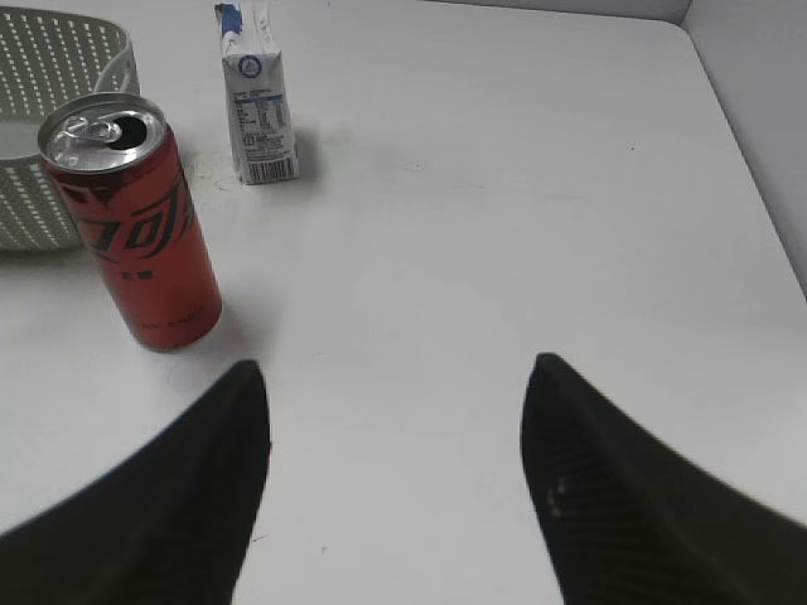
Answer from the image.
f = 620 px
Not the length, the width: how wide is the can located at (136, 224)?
Around 5.4 cm across.

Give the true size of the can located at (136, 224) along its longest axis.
14.6 cm.

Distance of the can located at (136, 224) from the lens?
Somewhere near 28.8 cm.

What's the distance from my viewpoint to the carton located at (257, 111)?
40.9 cm.

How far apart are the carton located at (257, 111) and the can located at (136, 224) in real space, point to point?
Around 15.1 cm, point to point.

